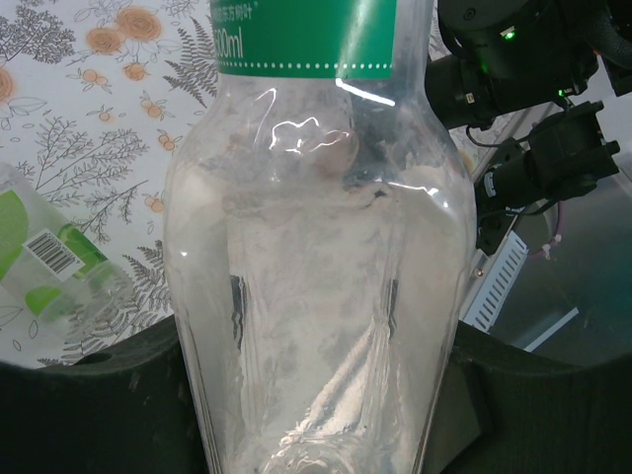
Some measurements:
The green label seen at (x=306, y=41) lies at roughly 6cm from the camera.
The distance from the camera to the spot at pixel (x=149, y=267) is 32cm.
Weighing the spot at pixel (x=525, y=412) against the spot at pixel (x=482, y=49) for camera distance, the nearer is the spot at pixel (x=525, y=412).
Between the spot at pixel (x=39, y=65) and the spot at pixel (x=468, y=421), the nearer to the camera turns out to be the spot at pixel (x=468, y=421).
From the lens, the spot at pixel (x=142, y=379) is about 6cm away.
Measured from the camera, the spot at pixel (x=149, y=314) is 31cm away.
